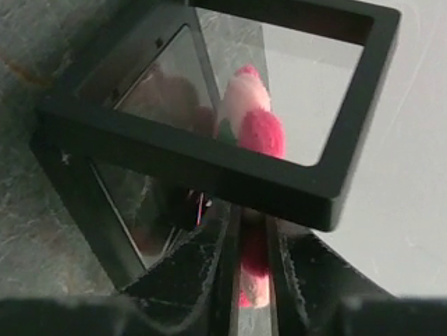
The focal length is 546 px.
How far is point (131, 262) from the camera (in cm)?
9.0
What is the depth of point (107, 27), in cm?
14.3
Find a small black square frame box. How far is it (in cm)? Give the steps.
Location: (150, 152)
Edges: (41, 99), (353, 170)
Size in pixels = √((353 − 41)² + (170 − 99)²) = 320 px
Actual size ≈ 7.0 cm
Distance from the camera = focal length × actual size ÷ size in pixels = 546 × 7.0 ÷ 320 = 11.9 cm
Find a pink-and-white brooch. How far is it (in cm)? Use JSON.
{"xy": [259, 131], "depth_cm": 12.6}
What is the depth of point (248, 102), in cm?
13.4
